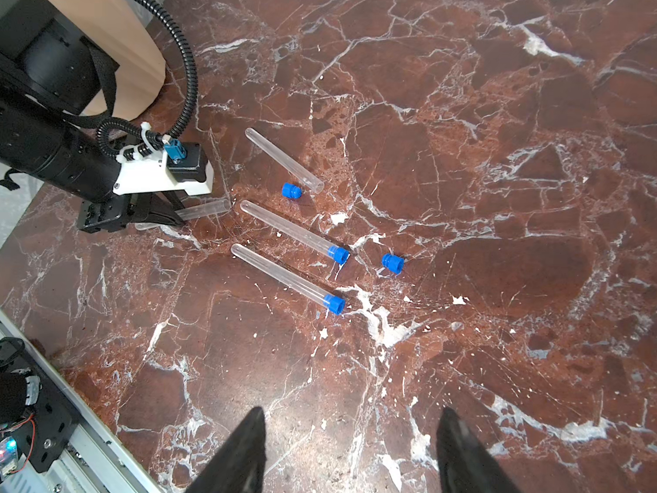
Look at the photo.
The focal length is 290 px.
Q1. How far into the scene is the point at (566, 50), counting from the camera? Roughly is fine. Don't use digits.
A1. three hundred sixteen millimetres

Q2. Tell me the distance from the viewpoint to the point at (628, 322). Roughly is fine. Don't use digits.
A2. two hundred thirty-two millimetres

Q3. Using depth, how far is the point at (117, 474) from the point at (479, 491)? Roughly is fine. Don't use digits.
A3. four hundred forty millimetres

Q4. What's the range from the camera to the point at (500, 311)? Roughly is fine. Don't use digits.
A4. two hundred sixty-seven millimetres

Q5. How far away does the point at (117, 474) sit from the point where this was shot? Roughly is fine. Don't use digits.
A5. three hundred forty-nine millimetres

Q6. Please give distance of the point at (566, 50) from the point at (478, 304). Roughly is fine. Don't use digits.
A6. two hundred eighty-eight millimetres

